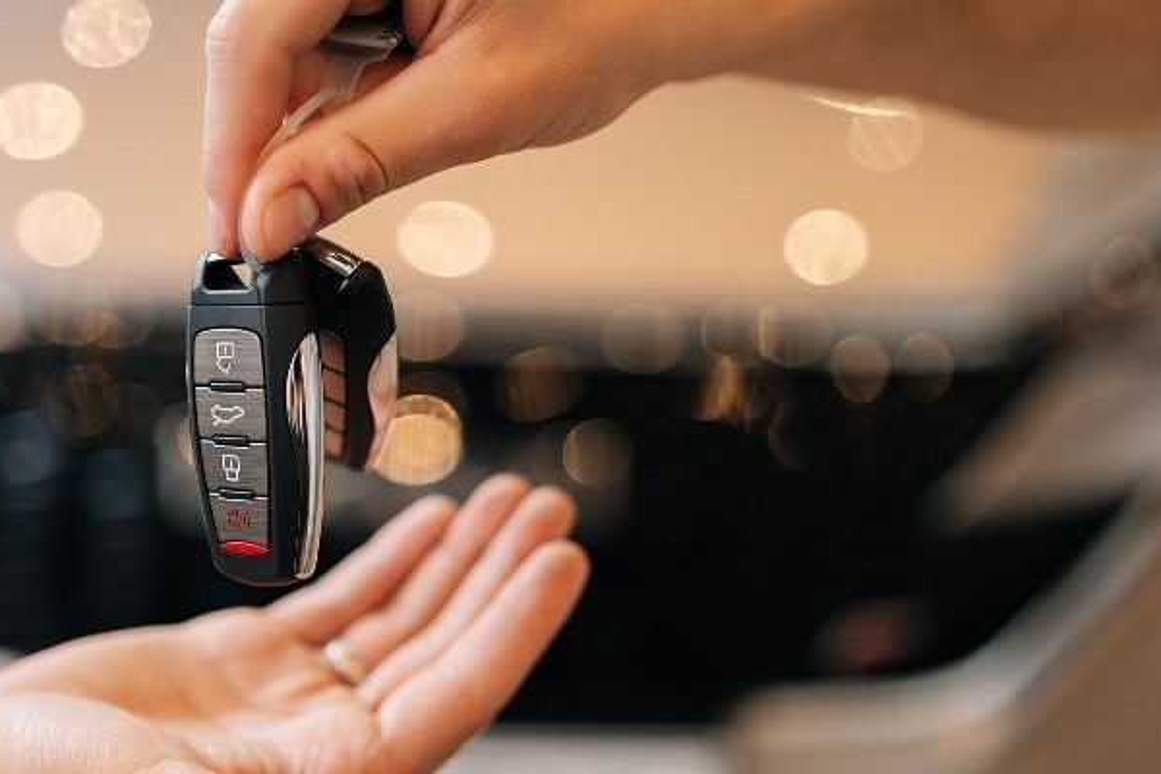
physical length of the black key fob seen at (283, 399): 79 millimetres.
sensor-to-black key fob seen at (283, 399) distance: 516 millimetres.
